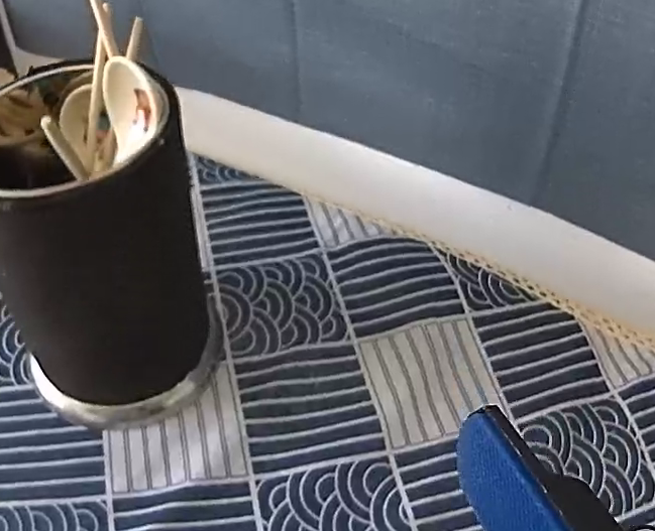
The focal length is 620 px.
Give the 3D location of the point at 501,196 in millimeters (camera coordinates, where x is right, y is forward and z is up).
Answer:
(130, 447, 49)

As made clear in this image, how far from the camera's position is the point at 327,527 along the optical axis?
0.29 m

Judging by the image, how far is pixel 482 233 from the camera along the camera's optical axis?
44.0 centimetres

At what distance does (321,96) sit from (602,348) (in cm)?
27.4

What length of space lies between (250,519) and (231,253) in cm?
18.3

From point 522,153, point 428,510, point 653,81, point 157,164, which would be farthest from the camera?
point 522,153

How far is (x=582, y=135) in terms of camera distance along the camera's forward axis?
375 mm

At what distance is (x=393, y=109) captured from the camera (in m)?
0.44

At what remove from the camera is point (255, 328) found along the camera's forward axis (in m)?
0.37

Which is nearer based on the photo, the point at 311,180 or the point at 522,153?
the point at 522,153

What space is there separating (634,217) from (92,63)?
0.35 m

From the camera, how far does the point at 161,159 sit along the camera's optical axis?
0.24 meters

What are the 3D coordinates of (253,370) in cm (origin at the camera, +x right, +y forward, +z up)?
(-4.1, 35.0, -6.0)

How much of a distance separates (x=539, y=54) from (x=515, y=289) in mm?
149

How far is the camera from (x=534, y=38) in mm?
348

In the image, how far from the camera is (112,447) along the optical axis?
0.31 m

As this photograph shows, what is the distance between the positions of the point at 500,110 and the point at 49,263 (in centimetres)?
29.8

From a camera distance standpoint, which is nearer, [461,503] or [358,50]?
[461,503]

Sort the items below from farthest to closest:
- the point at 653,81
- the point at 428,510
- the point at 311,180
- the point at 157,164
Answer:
the point at 311,180
the point at 653,81
the point at 428,510
the point at 157,164

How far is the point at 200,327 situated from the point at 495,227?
22.9 cm

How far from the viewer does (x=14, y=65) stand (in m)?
0.65

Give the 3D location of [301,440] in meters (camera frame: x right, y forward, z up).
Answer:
(-0.012, 0.322, -0.093)

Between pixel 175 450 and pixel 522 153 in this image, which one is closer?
pixel 175 450
